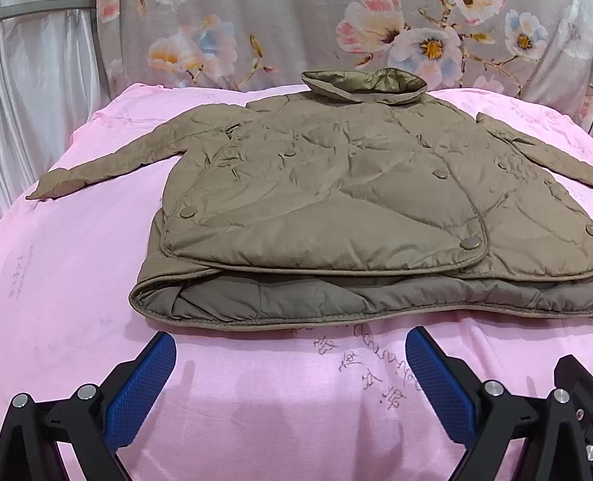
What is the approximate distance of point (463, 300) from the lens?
0.424 ft

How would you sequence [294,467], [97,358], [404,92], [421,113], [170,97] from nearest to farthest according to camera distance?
[294,467] < [97,358] < [421,113] < [404,92] < [170,97]

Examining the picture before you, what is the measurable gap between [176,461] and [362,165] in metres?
0.25

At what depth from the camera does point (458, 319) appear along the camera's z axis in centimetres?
14.5

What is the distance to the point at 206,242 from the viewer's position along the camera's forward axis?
170 millimetres

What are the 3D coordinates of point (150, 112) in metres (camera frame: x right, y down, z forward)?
(-0.323, -0.290, 0.521)

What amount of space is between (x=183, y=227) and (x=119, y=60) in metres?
0.77

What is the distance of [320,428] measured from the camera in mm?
107

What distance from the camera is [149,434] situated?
0.10 m

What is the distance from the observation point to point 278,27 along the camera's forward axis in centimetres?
55.6

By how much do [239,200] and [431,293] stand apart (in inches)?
6.31

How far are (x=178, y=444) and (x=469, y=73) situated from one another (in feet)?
3.02

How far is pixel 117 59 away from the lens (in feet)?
1.84

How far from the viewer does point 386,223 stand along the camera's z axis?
0.527 feet

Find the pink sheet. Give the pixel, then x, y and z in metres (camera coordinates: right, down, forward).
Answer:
(60, 317), at (-0.187, 0.060, 0.158)

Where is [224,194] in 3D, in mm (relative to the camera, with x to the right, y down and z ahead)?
(-62, -40, 234)

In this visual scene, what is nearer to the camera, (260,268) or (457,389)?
(457,389)

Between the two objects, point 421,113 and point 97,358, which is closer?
point 97,358
